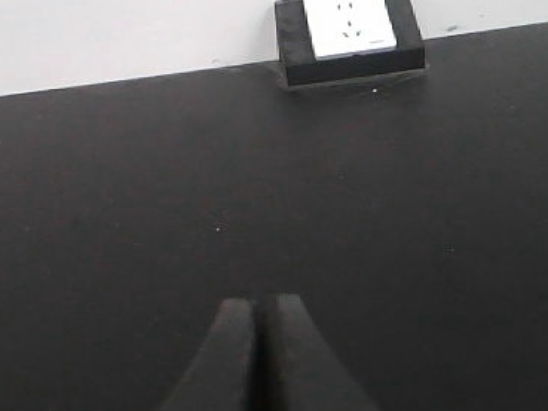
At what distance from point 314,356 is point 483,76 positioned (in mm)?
685

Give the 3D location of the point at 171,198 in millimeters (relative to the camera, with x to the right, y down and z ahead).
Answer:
(-82, -6, 586)

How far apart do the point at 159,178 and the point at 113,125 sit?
13.8 centimetres

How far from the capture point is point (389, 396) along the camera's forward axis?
38.6 centimetres

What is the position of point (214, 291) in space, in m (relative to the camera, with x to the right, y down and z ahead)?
(-0.038, 0.055, 0.475)

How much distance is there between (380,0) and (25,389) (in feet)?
1.812

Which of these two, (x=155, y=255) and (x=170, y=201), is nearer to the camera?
(x=155, y=255)

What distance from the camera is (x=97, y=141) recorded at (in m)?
0.692

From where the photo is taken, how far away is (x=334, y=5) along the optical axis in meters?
0.783

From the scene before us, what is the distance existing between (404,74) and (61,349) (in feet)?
1.537

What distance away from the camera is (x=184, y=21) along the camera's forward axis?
0.809 m

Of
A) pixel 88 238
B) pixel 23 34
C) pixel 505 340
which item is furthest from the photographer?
pixel 23 34

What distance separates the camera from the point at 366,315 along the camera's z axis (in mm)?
442

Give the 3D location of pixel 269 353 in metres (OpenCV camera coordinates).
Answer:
(-0.001, 0.020, 0.099)

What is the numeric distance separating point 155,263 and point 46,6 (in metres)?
0.410

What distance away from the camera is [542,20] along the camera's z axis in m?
0.849

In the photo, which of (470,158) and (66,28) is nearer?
(470,158)

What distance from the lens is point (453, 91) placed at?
2.323ft

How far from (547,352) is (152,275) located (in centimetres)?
24.9

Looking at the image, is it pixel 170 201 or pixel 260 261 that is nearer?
pixel 260 261

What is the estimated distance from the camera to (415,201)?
54.4 centimetres

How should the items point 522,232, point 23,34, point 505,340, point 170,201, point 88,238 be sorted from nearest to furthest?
point 505,340 → point 522,232 → point 88,238 → point 170,201 → point 23,34

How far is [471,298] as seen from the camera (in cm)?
44.4
